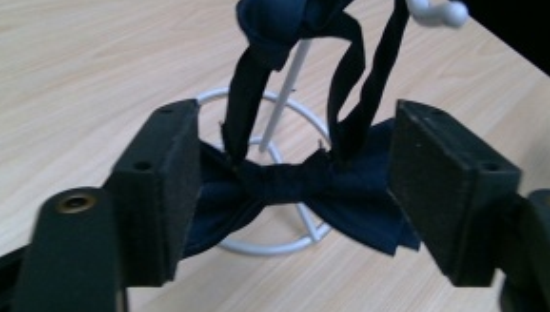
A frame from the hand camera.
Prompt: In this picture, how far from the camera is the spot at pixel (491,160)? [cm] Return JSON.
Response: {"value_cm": 8.0}

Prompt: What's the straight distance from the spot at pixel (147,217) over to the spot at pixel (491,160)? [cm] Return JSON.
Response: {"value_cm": 6.6}

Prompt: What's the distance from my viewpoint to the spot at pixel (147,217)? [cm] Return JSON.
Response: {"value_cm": 7.7}

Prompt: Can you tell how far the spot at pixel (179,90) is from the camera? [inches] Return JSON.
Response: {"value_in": 12.6}

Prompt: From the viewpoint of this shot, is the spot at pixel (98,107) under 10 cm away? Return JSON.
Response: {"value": false}

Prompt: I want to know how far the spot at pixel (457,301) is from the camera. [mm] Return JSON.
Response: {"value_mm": 285}

